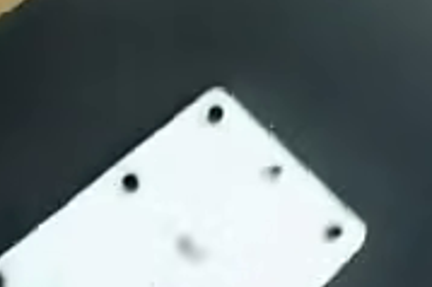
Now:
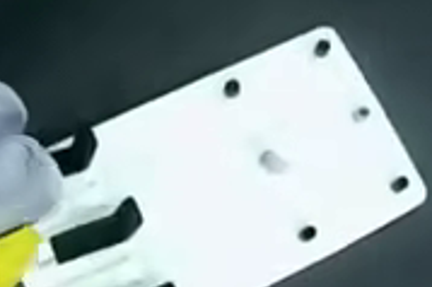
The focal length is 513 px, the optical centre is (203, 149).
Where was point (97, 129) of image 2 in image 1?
[0, 262]
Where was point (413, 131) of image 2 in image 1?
[335, 173]
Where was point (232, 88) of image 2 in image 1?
[130, 181]
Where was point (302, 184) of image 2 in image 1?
[230, 262]
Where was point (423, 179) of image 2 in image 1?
[359, 220]
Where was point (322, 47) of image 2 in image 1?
[214, 112]
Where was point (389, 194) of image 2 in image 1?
[325, 246]
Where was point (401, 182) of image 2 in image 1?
[334, 230]
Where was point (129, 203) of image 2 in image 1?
out of view
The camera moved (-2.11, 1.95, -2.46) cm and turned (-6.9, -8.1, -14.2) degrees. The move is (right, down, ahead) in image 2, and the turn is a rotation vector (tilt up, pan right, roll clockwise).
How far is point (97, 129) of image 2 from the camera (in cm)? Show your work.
In image 1: (0, 262)
Lens distortion: too large to triangulate
Depth ≈ 38.2 cm
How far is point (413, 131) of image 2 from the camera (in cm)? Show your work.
In image 1: (335, 173)
Lens distortion: too large to triangulate
Depth ≈ 38.2 cm
